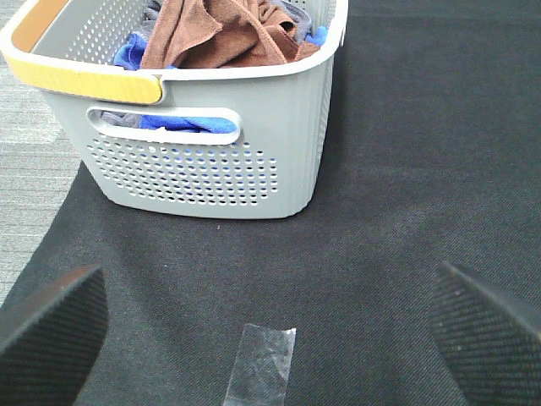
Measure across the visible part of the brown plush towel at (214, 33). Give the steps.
True span ≈ 18.2 cm
Endpoints: (150, 34), (297, 32)
Span in pixels = √((297 - 150)² + (34 - 32)²) = 147 px
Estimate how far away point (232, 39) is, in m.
0.456
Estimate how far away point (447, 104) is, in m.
0.529
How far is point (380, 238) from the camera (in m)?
0.409
